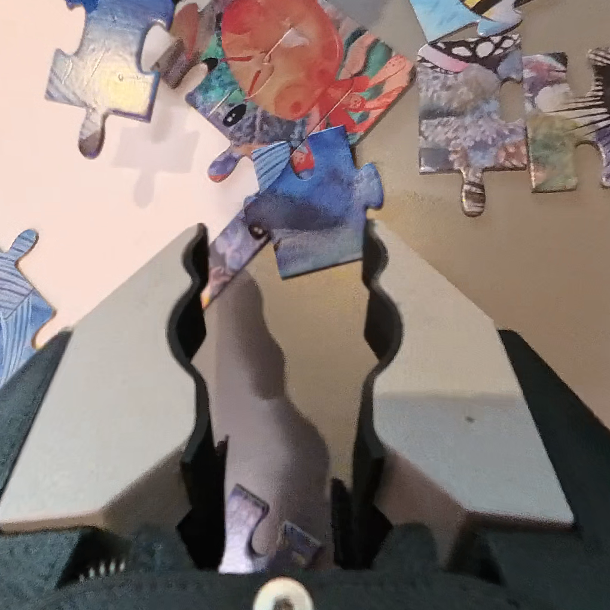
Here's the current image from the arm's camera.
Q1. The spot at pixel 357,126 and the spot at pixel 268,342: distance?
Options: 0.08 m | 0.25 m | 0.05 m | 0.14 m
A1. 0.08 m

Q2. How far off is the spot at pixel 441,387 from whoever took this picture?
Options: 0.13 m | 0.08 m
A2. 0.08 m

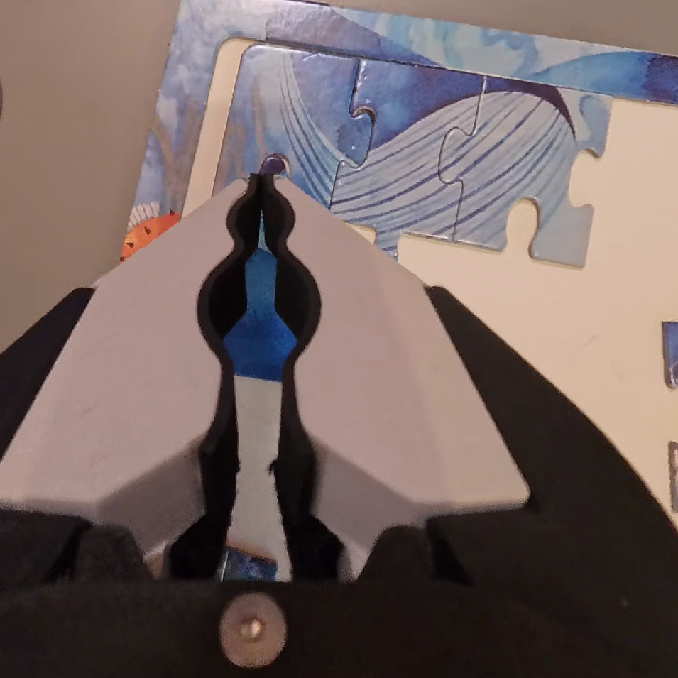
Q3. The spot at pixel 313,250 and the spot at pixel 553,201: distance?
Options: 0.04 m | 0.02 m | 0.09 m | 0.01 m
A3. 0.09 m

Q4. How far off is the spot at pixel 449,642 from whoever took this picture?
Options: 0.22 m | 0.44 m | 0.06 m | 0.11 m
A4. 0.06 m

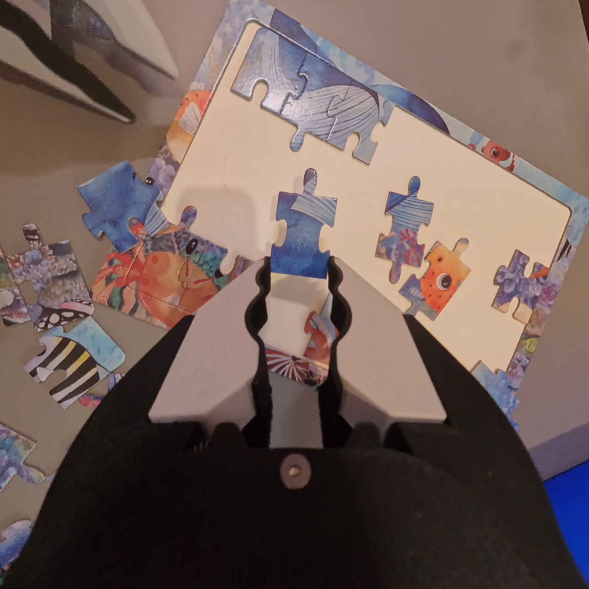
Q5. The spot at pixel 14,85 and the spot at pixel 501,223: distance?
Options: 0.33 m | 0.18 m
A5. 0.33 m

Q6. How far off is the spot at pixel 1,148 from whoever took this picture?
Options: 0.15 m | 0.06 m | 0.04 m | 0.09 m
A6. 0.15 m

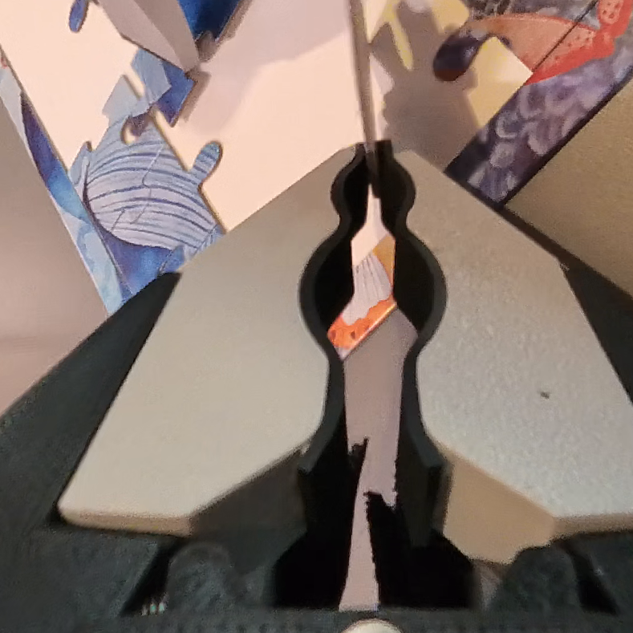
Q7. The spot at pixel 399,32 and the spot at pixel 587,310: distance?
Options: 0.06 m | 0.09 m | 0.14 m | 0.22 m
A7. 0.09 m

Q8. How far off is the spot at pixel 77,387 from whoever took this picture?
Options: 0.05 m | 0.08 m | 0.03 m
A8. 0.08 m

